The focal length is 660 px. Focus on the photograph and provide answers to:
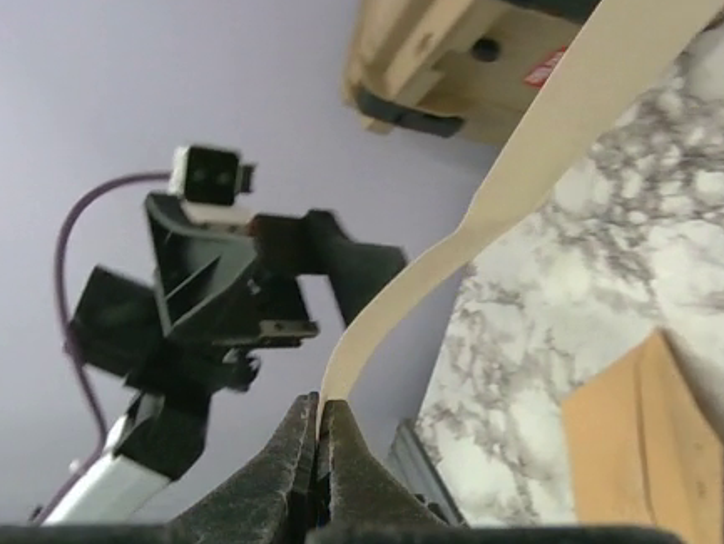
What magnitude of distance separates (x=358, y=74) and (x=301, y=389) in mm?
432

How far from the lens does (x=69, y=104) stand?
768mm

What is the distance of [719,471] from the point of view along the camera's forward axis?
349 millimetres

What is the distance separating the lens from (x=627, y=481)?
44.1cm

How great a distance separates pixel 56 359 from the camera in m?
0.811

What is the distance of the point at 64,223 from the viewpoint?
2.474 feet

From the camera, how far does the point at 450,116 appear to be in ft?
2.181

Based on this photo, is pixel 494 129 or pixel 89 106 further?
pixel 89 106

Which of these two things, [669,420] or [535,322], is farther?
[535,322]

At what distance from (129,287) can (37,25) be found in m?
0.448

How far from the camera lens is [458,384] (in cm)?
76.8

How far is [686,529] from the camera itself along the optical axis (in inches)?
14.87

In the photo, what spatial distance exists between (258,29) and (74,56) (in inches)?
8.34

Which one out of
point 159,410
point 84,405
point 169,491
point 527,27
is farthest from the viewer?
point 169,491

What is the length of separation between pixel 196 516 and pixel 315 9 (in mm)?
792

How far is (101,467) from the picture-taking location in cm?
51.4

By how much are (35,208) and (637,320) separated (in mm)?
674

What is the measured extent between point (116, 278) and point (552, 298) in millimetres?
382

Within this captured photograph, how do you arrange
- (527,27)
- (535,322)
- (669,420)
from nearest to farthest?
1. (669,420)
2. (527,27)
3. (535,322)

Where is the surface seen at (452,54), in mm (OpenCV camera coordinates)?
(75, -180, 563)

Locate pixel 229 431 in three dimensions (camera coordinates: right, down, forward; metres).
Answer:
(-0.184, 0.221, 0.895)

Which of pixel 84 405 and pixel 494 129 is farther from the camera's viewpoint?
pixel 84 405

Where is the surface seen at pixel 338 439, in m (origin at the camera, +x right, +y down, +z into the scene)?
(-0.004, 0.029, 0.110)
